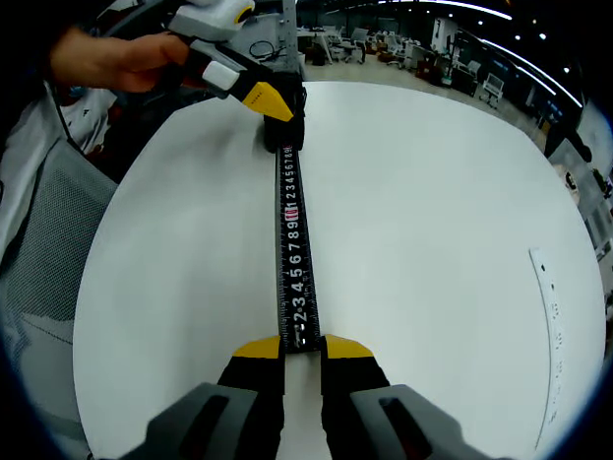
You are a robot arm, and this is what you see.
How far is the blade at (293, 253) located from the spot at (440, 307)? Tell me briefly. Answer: Close to 12.0 cm.
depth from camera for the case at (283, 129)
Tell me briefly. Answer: Maybe 20.0 cm.
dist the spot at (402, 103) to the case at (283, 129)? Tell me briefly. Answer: It comes to 27.9 cm.
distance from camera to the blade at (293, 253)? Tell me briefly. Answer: The blade at (293, 253) sits about 14.2 cm away.
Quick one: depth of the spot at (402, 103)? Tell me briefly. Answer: Looks like 32.0 cm.
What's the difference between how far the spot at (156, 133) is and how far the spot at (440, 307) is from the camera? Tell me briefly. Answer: Roughly 18.6 cm.
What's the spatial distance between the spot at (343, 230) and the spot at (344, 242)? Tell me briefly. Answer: About 1.2 cm, straight-line.
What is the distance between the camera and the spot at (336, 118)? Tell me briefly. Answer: 27.2 cm, roughly.
